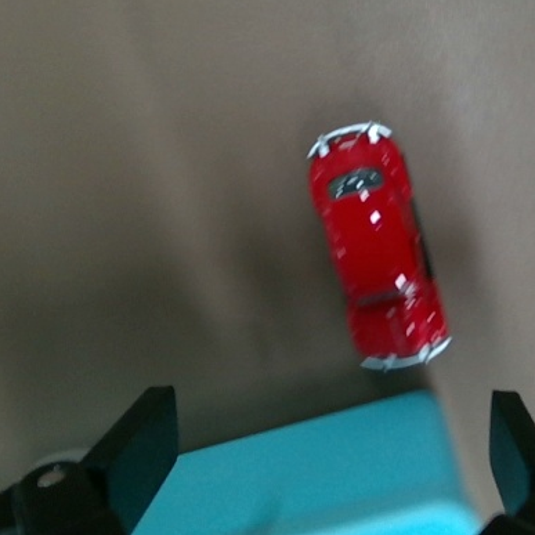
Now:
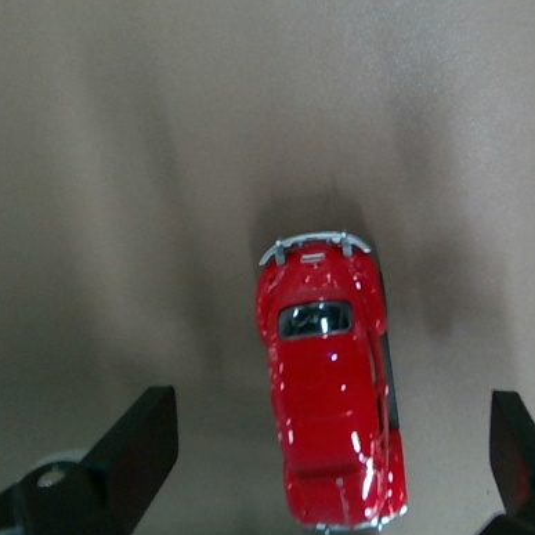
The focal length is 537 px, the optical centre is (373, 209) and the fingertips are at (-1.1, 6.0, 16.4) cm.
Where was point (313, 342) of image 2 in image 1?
[354, 198]
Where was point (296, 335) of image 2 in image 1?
[341, 195]
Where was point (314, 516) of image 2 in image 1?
[372, 347]
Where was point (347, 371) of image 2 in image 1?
[383, 217]
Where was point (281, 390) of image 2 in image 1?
[335, 241]
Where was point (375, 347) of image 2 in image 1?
[404, 206]
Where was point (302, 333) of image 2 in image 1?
[345, 193]
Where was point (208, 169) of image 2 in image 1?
[259, 92]
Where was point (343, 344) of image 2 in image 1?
[377, 198]
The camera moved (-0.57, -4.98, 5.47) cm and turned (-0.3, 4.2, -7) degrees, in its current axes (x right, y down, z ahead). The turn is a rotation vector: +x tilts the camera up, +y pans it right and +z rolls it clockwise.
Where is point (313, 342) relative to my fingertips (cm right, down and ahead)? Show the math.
Match in image 1: (354, 198)
Lens distortion: small
Without the rotation = (354, 198) rotated by (0.3, -4.2, 7) degrees = (316, 190)
Disparity in y = 190 − 342 = -152 px
Pixels from centre = 190 − 209 = -19 px
Depth = (focal length × move down − pixels from centre × move ahead) ÷ disparity = (537 × (-4.98) − (-19) × 5.47) ÷ (-152) = (-2674.26 − (-103.93)) ÷ (-152) = -2570.33 ÷ (-152) = 16.9 cm
Right of the camera = (x − centre x) × depth ÷ focal length = (313 − 373) × 16.9 ÷ 537 = -1.9 cm
Down from the camera = (y − centre y) × depth ÷ focal length = (342 − 209) × 16.9 ÷ 537 = 4.2 cm
From the fingertips = (right, down, depth) − fingertips = (-1.9, 4.2, 16.9) − (-1.1, 6.0, 16.4) = (-0.8, -1.8, 0.5) cm
Between the fingers? maybe
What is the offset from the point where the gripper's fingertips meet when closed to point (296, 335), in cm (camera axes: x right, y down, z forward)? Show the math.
Match in image 1: (341, 195)
Lens distortion: small
Without the rotation = (341, 195) rotated by (0.3, -4.2, 7) degrees = (303, 186)
Disparity in y = 186 − 335 = -149 px
Pixels from centre = 186 − 209 = -23 px
Depth = (focal length × move down − pixels from centre × move ahead) ÷ disparity = (537 × (-4.98) − (-23) × 5.47) ÷ (-149) = (-2674.26 − (-125.81)) ÷ (-149) = -2548.45 ÷ (-149) = 17.1 cm
Right of the camera = (x − centre x) × depth ÷ focal length = (296 − 373) × 17.1 ÷ 537 = -2.5 cm
Down from the camera = (y − centre y) × depth ÷ focal length = (335 − 209) × 17.1 ÷ 537 = 4.0 cm
From the fingertips = (right, down, depth) − fingertips = (-2.5, 4.0, 17.1) − (-1.1, 6.0, 16.4) = (-1.4, -2.0, 0.7) cm
Between the fingers? no
